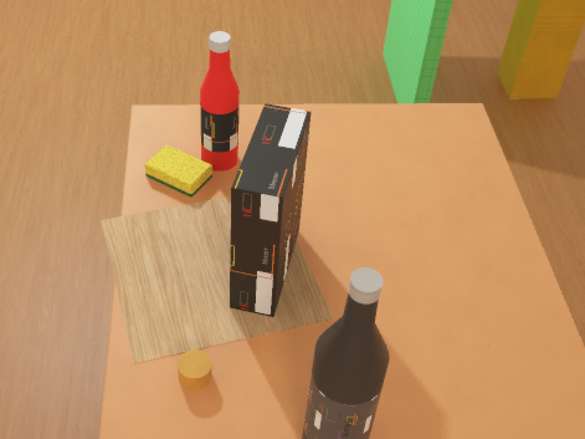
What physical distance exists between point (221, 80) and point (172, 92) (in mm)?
1380

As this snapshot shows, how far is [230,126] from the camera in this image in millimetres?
1221

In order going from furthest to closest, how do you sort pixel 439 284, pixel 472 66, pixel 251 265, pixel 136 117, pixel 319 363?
pixel 472 66, pixel 136 117, pixel 439 284, pixel 251 265, pixel 319 363

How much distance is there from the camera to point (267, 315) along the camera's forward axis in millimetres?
1074

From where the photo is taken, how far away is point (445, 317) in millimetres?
1096

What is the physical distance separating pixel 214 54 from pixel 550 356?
621 mm

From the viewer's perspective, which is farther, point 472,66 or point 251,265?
point 472,66

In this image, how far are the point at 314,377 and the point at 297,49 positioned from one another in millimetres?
2039

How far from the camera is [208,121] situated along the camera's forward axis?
1.212 metres

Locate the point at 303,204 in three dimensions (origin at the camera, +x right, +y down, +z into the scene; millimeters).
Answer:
(17, -23, 1236)

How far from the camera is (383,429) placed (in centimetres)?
96.7

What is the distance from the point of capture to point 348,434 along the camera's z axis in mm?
856

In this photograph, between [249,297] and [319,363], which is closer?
[319,363]

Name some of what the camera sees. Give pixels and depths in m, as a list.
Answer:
- bottle [220,107]: 1.188 m
- sponge [179,170]: 1.233 m
- box [267,208]: 0.934 m

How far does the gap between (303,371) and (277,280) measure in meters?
0.120

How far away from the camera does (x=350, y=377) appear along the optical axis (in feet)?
2.578

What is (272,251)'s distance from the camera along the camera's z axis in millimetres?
984

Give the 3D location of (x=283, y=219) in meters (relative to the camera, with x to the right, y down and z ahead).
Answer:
(-0.011, 0.000, 0.964)
